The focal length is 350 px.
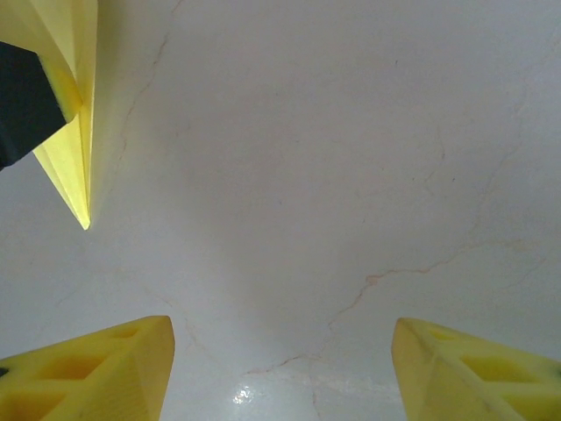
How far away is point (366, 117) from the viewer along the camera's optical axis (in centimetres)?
13.9

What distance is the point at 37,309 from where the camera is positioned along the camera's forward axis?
270 millimetres

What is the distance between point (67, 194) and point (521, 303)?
251mm

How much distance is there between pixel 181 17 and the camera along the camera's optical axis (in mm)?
183

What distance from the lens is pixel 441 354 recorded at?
0.229ft

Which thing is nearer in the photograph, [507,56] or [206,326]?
[507,56]

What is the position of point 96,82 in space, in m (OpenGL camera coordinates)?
(-0.118, 0.082, -0.221)

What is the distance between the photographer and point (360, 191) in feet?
0.46

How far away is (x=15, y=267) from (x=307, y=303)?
0.27 meters

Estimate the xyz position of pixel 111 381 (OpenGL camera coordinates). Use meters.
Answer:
(-0.031, -0.031, -0.063)

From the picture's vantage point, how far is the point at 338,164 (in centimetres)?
14.5

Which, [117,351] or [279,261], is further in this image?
[279,261]

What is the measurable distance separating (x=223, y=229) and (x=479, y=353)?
0.13m

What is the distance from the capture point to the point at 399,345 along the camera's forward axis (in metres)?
0.09

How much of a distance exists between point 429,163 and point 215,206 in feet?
0.34

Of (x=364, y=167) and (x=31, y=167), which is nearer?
(x=364, y=167)

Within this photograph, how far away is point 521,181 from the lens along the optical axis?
4.52 inches

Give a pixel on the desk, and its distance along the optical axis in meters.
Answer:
(351, 132), 0.142 meters
